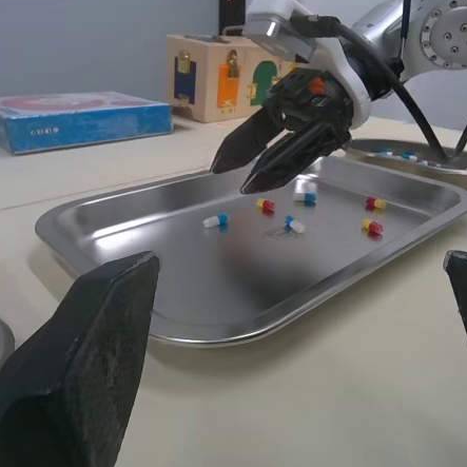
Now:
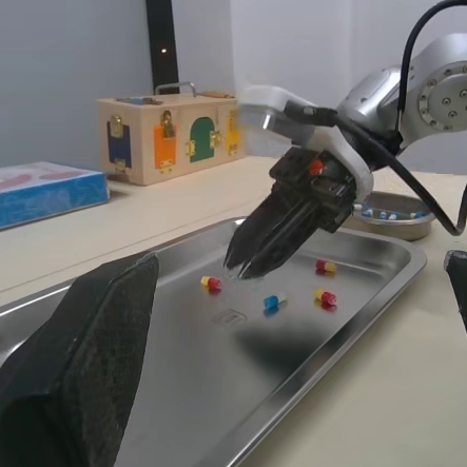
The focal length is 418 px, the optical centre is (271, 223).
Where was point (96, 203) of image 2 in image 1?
[160, 133]
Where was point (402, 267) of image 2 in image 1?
[446, 209]
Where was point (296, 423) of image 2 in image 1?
[337, 314]
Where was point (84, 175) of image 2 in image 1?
[152, 105]
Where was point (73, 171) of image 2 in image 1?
[141, 101]
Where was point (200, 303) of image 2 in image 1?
[254, 219]
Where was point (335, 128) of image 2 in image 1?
moved
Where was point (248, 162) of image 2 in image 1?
hidden
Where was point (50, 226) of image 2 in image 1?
[119, 147]
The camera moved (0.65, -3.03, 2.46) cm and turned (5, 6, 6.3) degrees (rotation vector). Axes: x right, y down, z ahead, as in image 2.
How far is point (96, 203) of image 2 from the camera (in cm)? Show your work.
Same point in image 1: (160, 133)
Lens distortion: small
Corrected for the turn = (160, 133) rotated by (-5, -6, -6.3) degrees = (106, 183)
Parallax in y = 183 - 203 = -20 px
Pixels from centre = 183 - 223 = -40 px
Depth = (focal length * move down - pixels from centre * move ahead) / parallax = (418 * (-3.03) - (-40) * 2.46) / (-20) = (-1266.54 - (-98.4)) / (-20) = -1168.14 / (-20) = 58.4 cm
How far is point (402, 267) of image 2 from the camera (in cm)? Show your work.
Same point in image 1: (446, 209)
Lens distortion: small
Corrected for the turn = (446, 209) rotated by (-5, -6, -6.3) degrees = (396, 229)
Parallax in y = 229 - 267 = -38 px
Pixels from centre = 229 - 223 = 6 px
Depth = (focal length * move down - pixels from centre * move ahead) / parallax = (418 * (-3.03) - 6 * 2.46) / (-38) = (-1266.54 - 14.76) / (-38) = -1281.3 / (-38) = 33.7 cm
